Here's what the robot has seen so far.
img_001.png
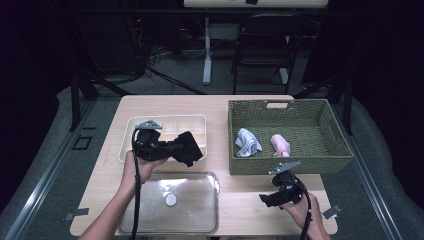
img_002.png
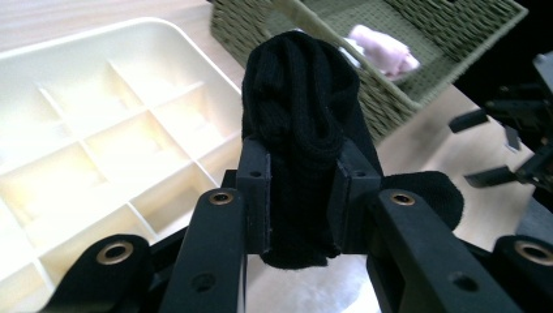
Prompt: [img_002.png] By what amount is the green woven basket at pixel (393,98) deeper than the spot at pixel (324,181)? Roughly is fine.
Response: around 15 centimetres

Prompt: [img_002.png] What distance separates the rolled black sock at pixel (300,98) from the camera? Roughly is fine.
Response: around 9 centimetres

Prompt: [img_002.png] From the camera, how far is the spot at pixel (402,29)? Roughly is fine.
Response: around 53 centimetres

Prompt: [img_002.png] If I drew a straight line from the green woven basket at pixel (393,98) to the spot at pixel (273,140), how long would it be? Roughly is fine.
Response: around 18 centimetres

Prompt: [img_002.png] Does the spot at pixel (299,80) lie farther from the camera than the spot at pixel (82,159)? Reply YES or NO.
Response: NO

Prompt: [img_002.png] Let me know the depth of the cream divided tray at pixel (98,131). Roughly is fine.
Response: around 22 centimetres

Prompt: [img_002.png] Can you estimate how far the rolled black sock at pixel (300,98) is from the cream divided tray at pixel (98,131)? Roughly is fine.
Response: around 19 centimetres

